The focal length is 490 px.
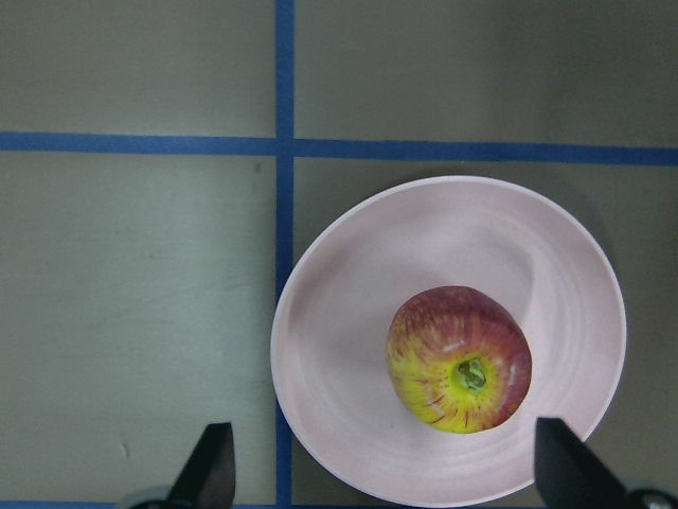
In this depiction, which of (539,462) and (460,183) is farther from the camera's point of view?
(460,183)

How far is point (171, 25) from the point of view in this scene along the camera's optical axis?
0.845ft

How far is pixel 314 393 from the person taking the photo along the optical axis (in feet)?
0.98

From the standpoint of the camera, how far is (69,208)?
28.0 cm

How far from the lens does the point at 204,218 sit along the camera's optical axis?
0.28 m

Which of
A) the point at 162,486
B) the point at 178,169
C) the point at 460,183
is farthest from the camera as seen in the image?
the point at 162,486

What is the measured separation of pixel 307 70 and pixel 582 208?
17.3 cm

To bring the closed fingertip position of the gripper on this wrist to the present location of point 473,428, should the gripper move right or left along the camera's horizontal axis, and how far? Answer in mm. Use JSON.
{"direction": "right", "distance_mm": 50}

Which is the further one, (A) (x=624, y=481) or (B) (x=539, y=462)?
(A) (x=624, y=481)

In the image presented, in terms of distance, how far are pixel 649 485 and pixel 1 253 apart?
0.43 m

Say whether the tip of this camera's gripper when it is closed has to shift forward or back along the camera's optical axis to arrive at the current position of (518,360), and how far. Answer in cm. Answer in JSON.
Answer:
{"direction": "forward", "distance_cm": 6.7}

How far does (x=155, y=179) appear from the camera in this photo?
0.907 feet

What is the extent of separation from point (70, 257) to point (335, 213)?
15.7 centimetres

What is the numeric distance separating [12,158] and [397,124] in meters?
0.22

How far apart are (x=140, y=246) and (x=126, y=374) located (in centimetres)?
8.3

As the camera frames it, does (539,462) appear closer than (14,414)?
Yes

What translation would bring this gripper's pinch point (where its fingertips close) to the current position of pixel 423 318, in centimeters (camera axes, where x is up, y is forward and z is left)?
(2.7, 7.4, -2.6)

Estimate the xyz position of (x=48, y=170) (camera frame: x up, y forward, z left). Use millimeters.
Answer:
(47, 275, 166)

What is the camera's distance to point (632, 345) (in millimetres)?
302

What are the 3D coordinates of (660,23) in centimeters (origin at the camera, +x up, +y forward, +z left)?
(12.2, 25.9, -16.8)

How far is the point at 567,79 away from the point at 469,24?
0.06m

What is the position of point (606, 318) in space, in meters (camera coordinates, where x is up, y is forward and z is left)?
(-0.036, 0.275, -0.147)

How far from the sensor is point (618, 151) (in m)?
0.27

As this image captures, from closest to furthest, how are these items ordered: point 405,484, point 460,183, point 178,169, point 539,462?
point 539,462
point 460,183
point 178,169
point 405,484

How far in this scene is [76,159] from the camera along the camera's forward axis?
0.897 feet

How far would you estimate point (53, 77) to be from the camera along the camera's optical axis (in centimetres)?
26.3

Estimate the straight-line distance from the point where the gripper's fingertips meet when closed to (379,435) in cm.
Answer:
16.0
